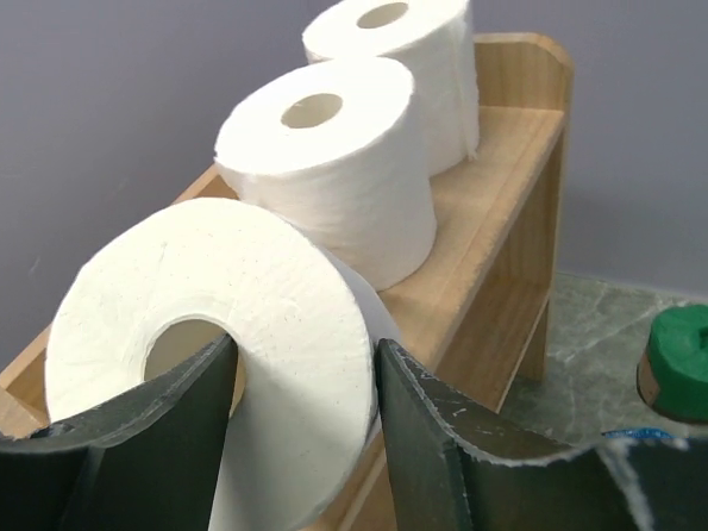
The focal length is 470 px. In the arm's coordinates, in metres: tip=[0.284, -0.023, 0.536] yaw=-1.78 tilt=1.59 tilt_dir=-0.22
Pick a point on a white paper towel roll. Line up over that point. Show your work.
White paper towel roll: at (323, 148)
Spot straight below the gripper: (307, 344)
Offset right in the picture ~ 0.004 m
Offset up in the picture ~ 0.110 m
Picture right, in the arm's axes = (cos(yaw), sin(yaw)) = (cos(-1.78), sin(-1.78)) = (-0.208, -0.978)
Picture up, in the arm's axes = (-sin(yaw), cos(yaw)) = (0.978, -0.208)
Move = offset right * picture right + offset up * picture up = 0.004 * (-0.208, -0.978) + 0.110 * (0.978, -0.208) = (0.107, -0.027) m
New position = tip + move = (0.284, -0.023) + (0.107, -0.027) = (0.391, -0.050) m
Distance to move = sqrt(0.107**2 + (-0.027)**2) = 0.110 m
Lined up before the move (within 0.02 m)? 0.110 >= 0.02, so no
